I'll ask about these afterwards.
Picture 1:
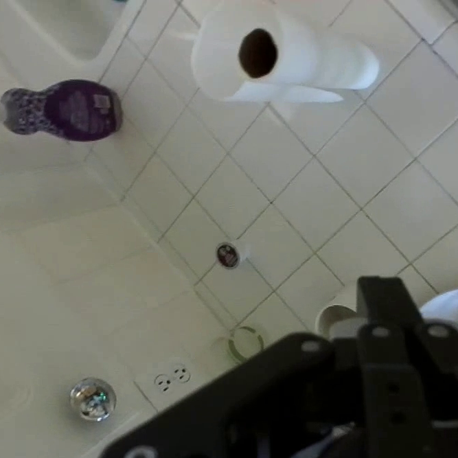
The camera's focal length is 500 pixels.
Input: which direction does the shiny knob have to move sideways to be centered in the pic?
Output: right
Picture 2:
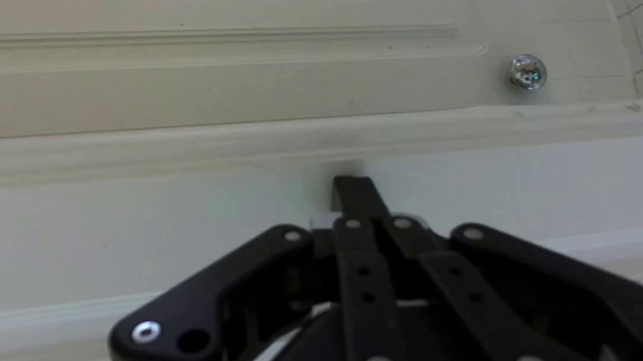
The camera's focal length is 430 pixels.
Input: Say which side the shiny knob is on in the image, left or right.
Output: right
